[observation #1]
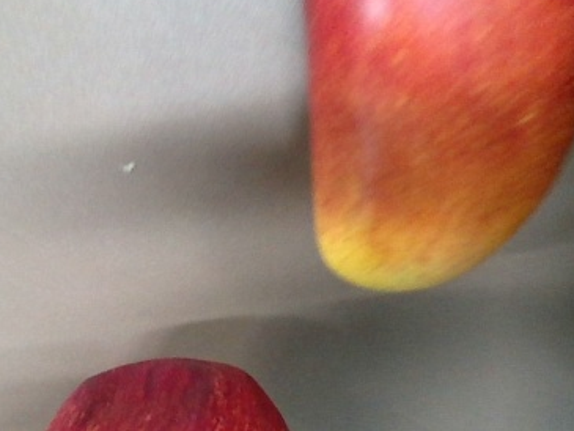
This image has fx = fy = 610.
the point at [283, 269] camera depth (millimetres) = 194
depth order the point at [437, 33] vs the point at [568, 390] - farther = point at [568, 390]
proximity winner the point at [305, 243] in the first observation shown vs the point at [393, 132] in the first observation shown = point at [393, 132] in the first observation shown
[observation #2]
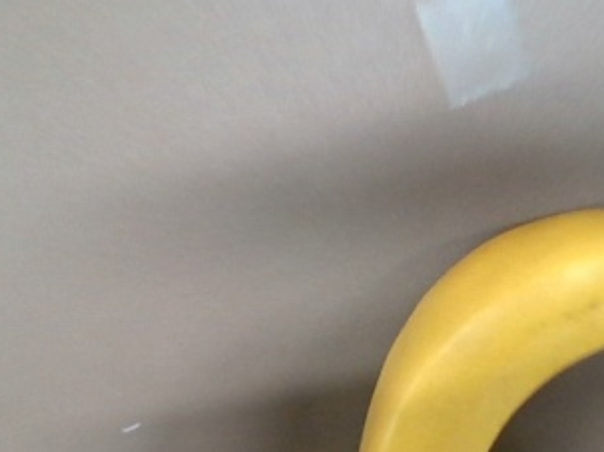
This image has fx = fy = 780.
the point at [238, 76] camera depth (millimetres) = 228
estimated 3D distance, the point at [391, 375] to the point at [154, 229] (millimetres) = 87
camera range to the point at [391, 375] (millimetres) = 209
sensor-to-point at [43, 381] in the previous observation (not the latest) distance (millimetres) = 203
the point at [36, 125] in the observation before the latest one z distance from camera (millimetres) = 179
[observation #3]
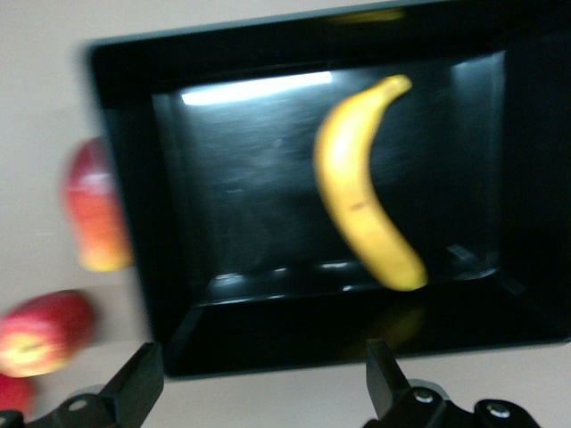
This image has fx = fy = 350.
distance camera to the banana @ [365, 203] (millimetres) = 288
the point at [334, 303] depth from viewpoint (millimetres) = 331
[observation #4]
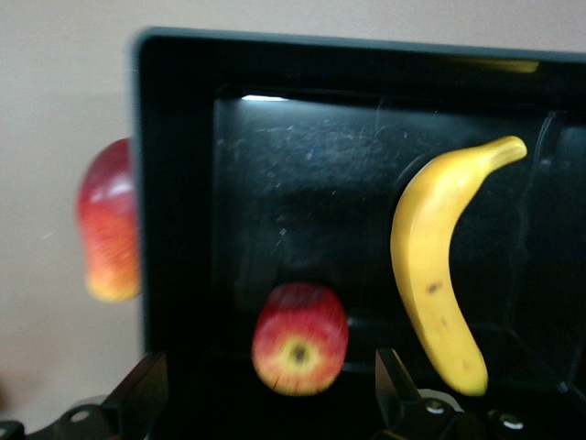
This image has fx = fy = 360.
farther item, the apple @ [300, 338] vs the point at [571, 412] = point at [571, 412]
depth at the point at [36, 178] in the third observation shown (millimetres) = 327
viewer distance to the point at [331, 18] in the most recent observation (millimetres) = 237
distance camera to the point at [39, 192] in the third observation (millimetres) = 330
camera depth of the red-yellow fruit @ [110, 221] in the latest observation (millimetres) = 221
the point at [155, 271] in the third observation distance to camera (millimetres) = 267
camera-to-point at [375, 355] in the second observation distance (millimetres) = 237
